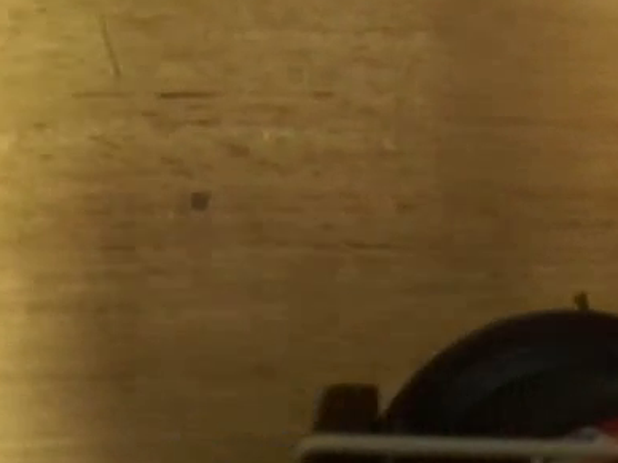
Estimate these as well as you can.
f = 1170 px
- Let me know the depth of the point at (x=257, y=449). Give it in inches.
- 10.6 in
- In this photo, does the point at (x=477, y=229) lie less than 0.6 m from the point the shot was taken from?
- Yep
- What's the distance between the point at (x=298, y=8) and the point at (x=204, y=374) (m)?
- 0.086 m
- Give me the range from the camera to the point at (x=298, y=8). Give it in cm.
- 27.1 cm
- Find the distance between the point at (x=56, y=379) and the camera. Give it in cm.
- 27.0 cm
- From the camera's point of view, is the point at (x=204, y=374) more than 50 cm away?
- Nope
